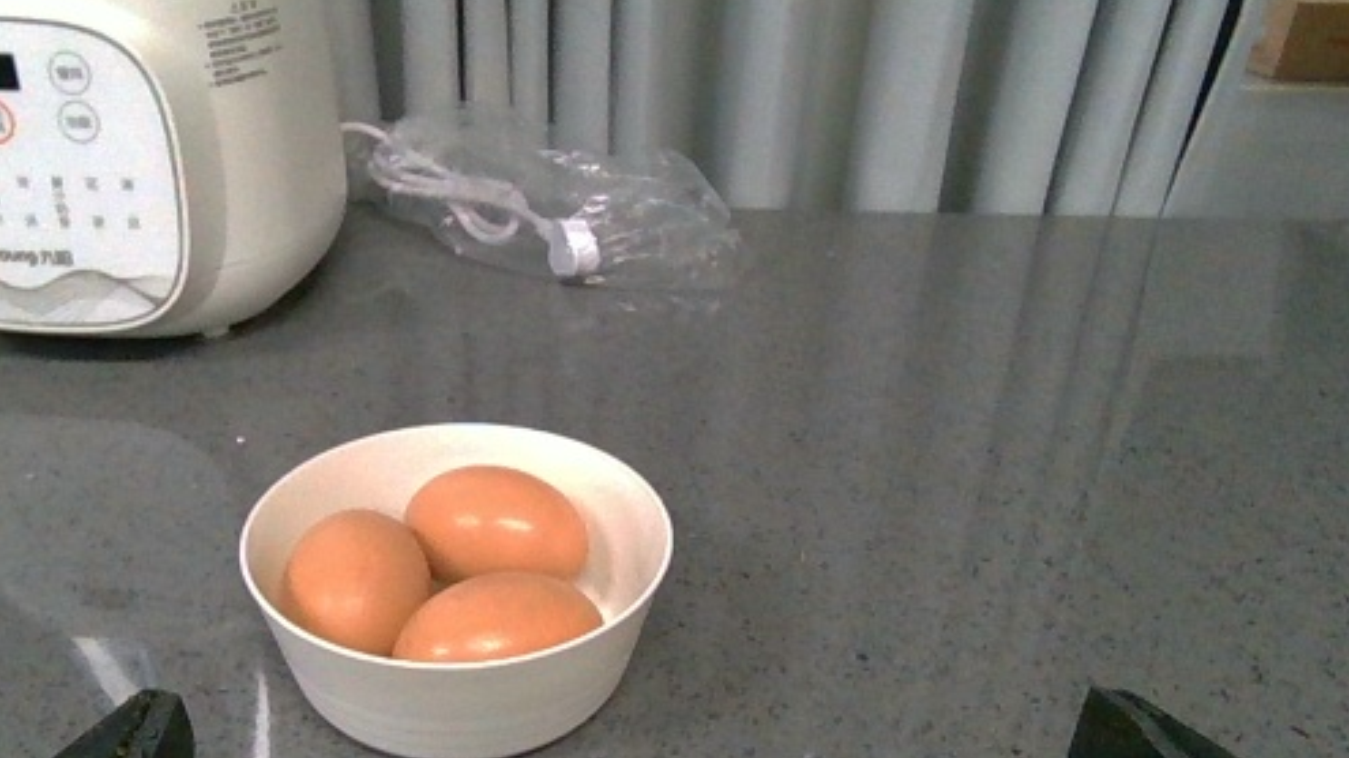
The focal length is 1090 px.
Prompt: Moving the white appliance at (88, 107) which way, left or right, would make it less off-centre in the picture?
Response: right

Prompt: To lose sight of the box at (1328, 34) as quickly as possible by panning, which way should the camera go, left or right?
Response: left

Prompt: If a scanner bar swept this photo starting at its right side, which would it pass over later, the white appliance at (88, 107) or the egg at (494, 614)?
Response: the white appliance

